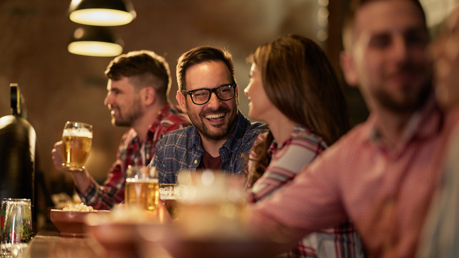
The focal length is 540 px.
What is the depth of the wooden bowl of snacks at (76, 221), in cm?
195.5
